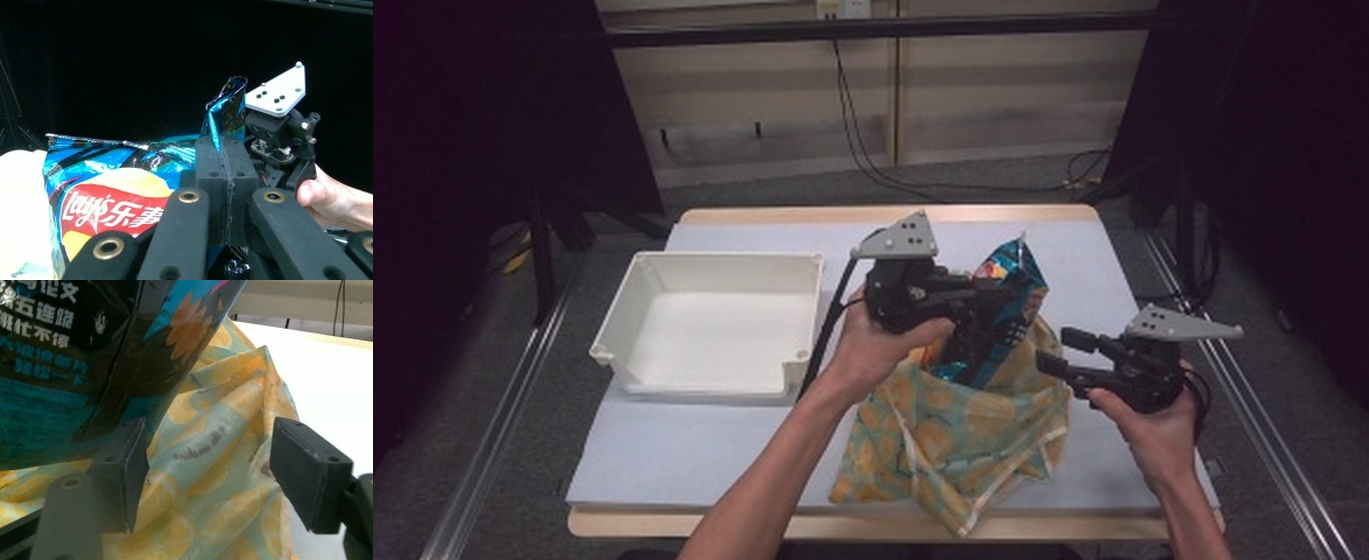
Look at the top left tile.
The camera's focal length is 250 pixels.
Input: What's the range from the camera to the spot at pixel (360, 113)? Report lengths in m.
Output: The z-distance from the camera to the spot at pixel (360, 113) is 1.036 m.
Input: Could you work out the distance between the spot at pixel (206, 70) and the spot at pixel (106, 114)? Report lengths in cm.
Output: The 3D distance between the spot at pixel (206, 70) and the spot at pixel (106, 114) comes to 58.1 cm.
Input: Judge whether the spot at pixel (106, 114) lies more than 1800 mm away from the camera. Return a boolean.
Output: false
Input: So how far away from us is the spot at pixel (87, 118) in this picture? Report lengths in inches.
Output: Relative to the camera, the spot at pixel (87, 118) sits at a depth of 53.9 in.
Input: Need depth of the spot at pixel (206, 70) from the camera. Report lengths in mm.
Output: From the lens, the spot at pixel (206, 70) is about 1105 mm away.
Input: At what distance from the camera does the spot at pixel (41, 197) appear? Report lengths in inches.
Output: The distance from the camera to the spot at pixel (41, 197) is 16.3 in.
